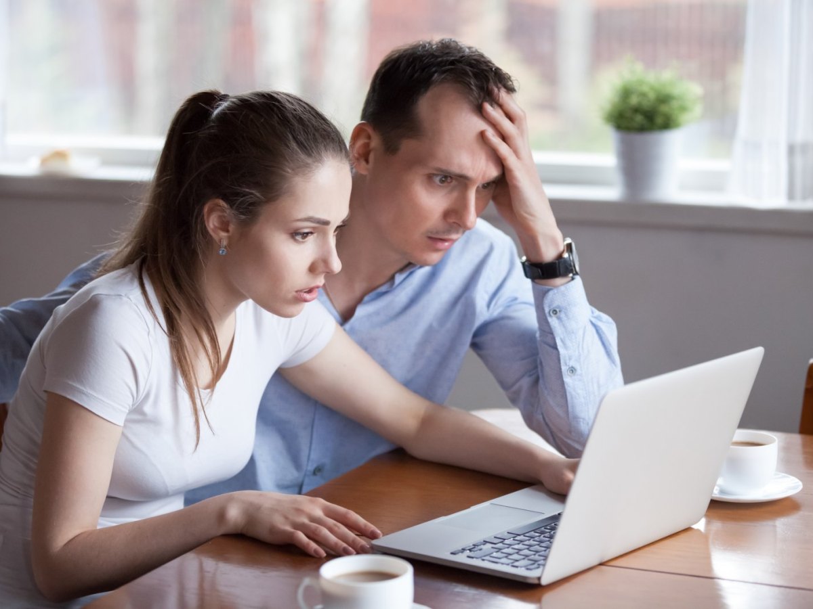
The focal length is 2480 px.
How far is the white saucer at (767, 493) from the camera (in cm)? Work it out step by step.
Edge pixels: (711, 499), (800, 481)
Physical span: about 11.1 cm
Span in the image = sqrt((800 - 711)^2 + (499 - 481)^2) = 91 px
Distance from the camera = focal length * physical span / span in the image = 2480 * 11.1 / 91 = 302.5 cm
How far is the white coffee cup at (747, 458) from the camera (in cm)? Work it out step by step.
Edge pixels: (747, 429), (747, 495)
Physical span: about 8.0 cm
Span in the image = 495 - 429 = 66 px
Distance from the camera = focal length * physical span / span in the image = 2480 * 8.0 / 66 = 300.6 cm
